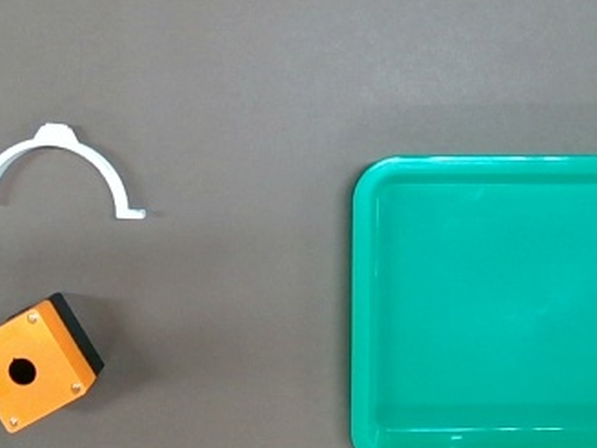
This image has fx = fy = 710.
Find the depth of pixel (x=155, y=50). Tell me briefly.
Maybe 57.1 centimetres.

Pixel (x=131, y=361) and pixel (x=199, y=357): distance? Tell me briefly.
Roughly 5.8 centimetres.

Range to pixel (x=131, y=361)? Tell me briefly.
Roughly 60.2 centimetres from the viewpoint.

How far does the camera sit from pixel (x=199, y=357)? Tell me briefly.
Roughly 60.3 centimetres.

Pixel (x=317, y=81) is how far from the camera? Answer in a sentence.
It's about 57.8 centimetres away.

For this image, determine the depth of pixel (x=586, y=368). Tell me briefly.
Roughly 61.1 centimetres.

